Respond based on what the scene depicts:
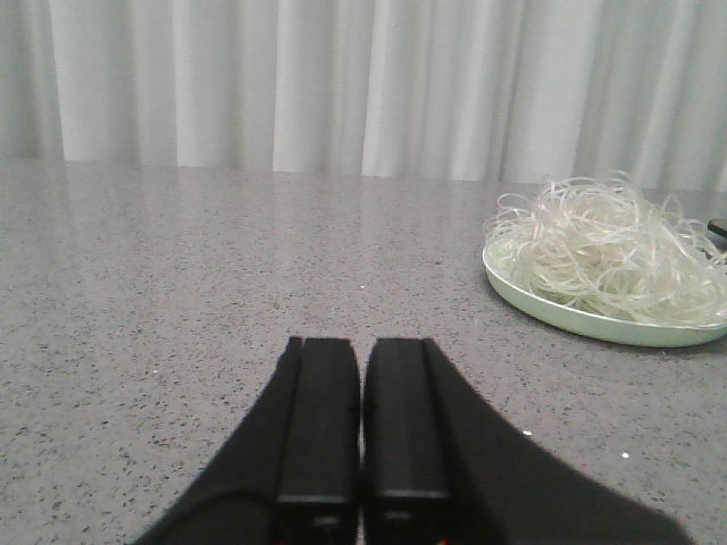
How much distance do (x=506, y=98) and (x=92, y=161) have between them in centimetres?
58.9

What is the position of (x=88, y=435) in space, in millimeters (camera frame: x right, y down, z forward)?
(-123, 84, 250)

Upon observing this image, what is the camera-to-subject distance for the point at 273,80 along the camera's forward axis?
76.5cm

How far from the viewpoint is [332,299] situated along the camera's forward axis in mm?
398

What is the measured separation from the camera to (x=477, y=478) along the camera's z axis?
6.9 centimetres

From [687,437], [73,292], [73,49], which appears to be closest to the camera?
[687,437]

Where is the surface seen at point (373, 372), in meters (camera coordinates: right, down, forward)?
(0.002, 0.024, 0.104)

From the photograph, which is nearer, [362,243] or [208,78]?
[362,243]

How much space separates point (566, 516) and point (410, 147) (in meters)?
0.768

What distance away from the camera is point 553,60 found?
2.522ft

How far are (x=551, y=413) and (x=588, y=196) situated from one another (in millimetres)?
166

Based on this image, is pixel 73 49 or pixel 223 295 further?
pixel 73 49

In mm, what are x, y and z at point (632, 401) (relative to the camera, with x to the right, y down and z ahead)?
(142, 82, 298)

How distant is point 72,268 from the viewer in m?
0.424

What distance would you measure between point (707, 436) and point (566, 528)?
0.265 metres

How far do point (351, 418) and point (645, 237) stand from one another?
0.317 m

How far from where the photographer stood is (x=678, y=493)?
236 millimetres

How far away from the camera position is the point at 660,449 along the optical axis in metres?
0.262

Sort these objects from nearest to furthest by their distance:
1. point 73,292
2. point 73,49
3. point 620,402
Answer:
point 620,402 → point 73,292 → point 73,49

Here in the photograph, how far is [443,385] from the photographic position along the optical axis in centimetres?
9.5

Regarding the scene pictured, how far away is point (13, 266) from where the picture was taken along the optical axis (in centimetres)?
42.2

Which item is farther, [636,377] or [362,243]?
[362,243]
